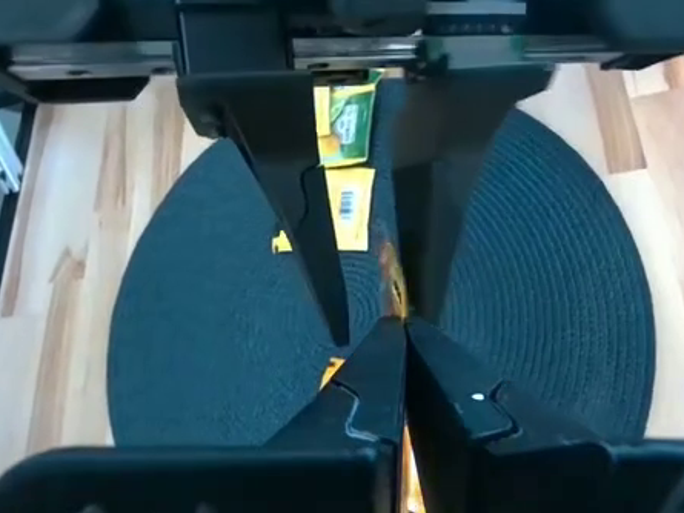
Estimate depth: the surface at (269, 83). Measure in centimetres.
Its depth is about 11.3cm.
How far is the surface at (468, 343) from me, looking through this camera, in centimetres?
Its depth is about 30.7cm.
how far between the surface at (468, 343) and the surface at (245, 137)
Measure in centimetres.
Roughly 22.9cm.
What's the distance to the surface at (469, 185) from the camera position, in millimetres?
That's 137mm.
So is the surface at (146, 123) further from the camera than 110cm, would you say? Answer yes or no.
No.
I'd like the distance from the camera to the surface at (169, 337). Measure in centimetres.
About 38.4cm from the camera.
